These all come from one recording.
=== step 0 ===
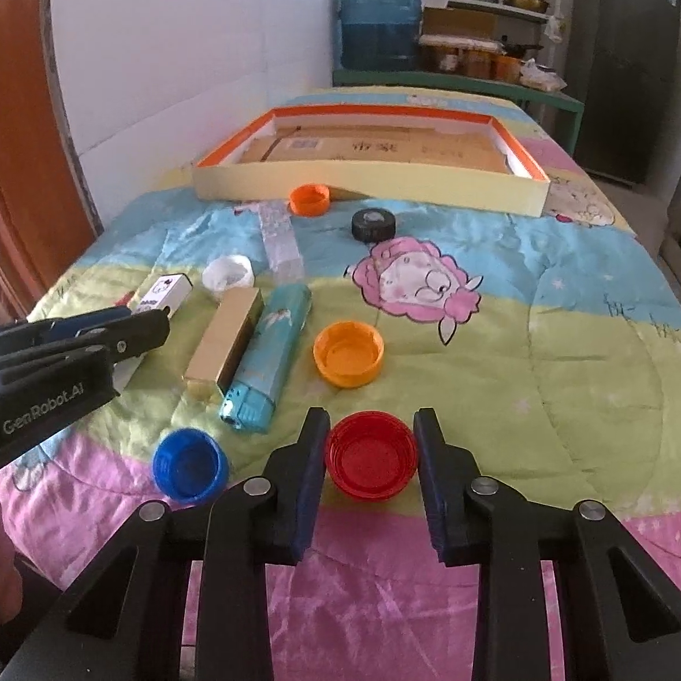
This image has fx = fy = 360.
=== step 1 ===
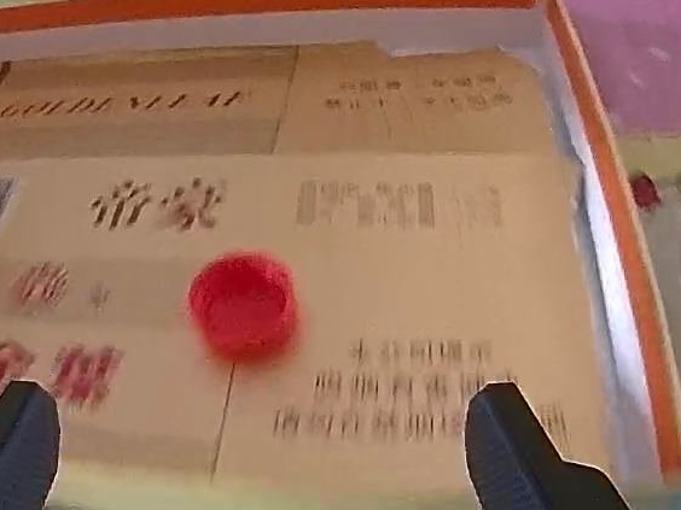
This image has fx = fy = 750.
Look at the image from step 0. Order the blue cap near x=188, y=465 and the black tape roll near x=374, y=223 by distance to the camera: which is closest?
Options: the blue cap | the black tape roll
the blue cap
